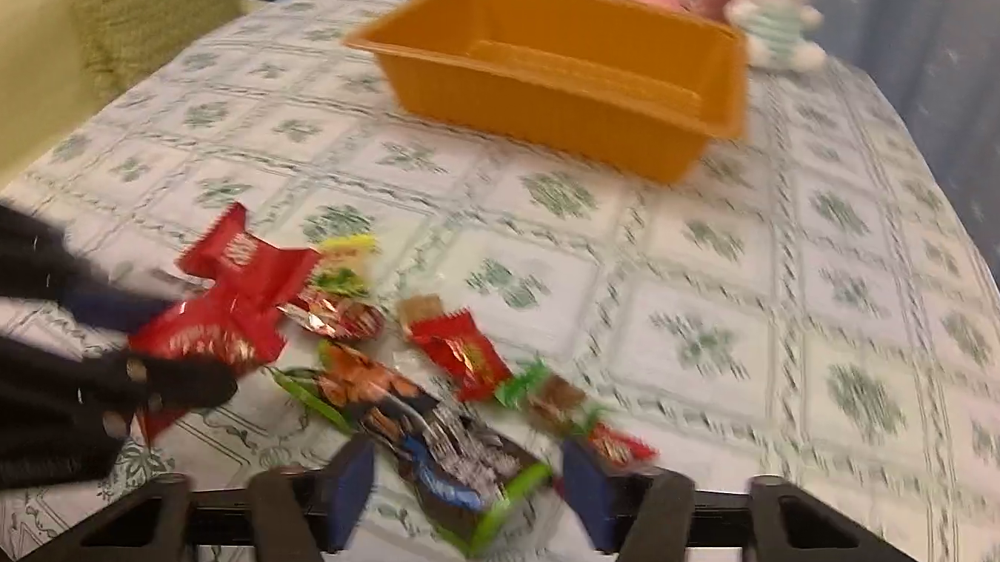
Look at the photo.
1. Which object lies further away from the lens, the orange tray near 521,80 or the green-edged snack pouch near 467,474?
The orange tray
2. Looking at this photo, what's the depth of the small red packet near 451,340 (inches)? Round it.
Around 9 inches
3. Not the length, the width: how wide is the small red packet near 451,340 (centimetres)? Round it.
Around 2 centimetres
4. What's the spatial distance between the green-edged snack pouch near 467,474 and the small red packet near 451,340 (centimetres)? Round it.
Around 6 centimetres
